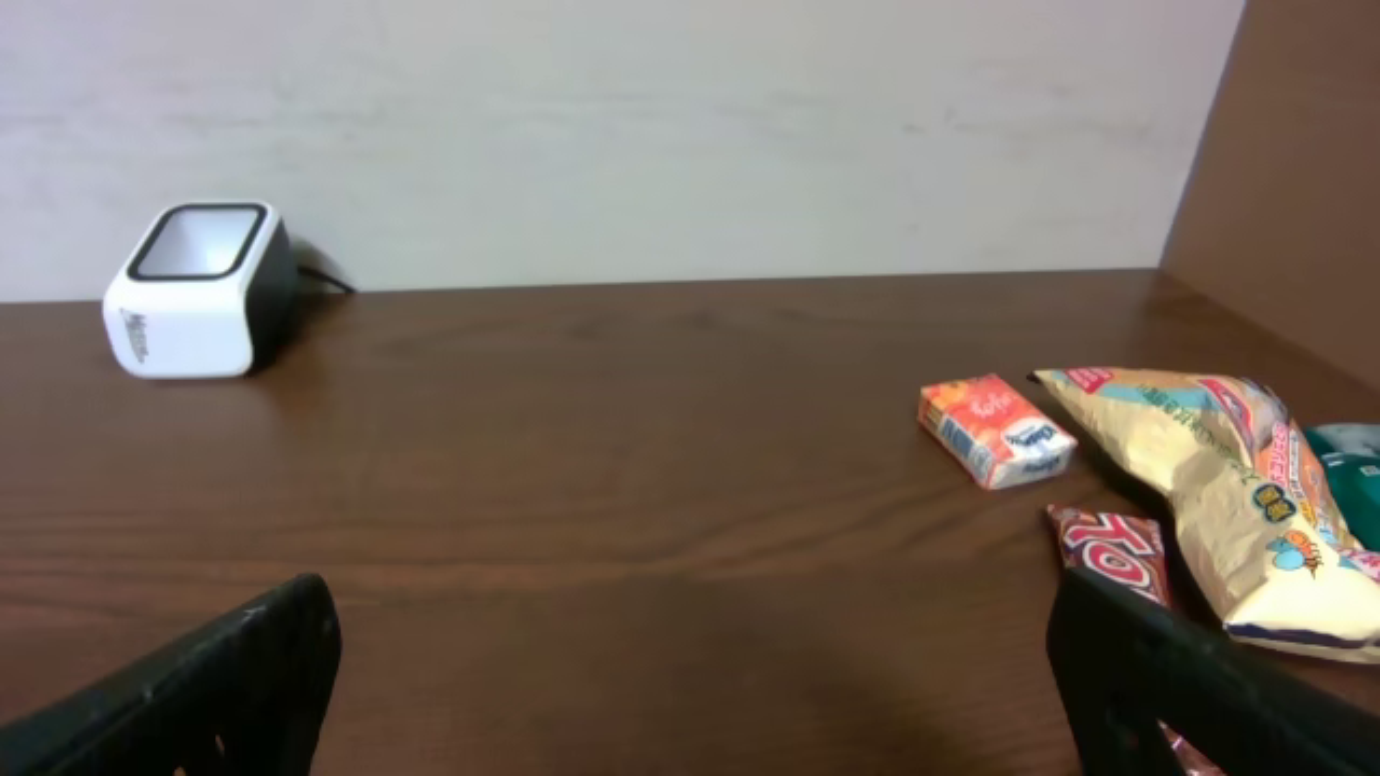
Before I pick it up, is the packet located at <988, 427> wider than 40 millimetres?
yes
